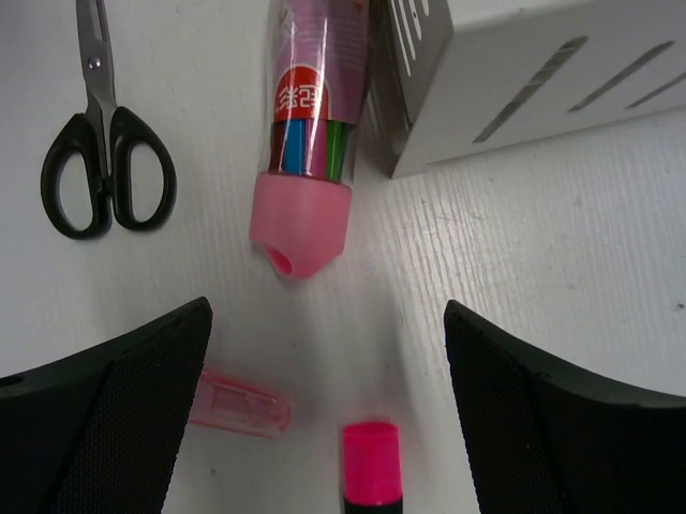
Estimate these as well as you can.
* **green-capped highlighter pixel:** No green-capped highlighter in view
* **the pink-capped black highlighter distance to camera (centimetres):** 18.8
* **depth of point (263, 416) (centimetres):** 19.6
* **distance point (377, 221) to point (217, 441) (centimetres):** 13.4
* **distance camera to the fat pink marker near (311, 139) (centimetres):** 16.6
